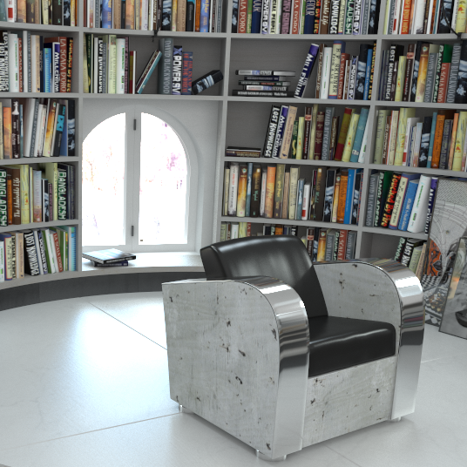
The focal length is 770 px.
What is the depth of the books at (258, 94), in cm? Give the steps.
Endpoints: (232, 92), (292, 94)
Actual span ≈ 38.9 cm
Span in the image = √((292 − 232)² + (94 − 92)²) = 60 px
Distance = focal length × actual span ÷ span in the image = 770 × 38.9 ÷ 60 = 499.2 cm
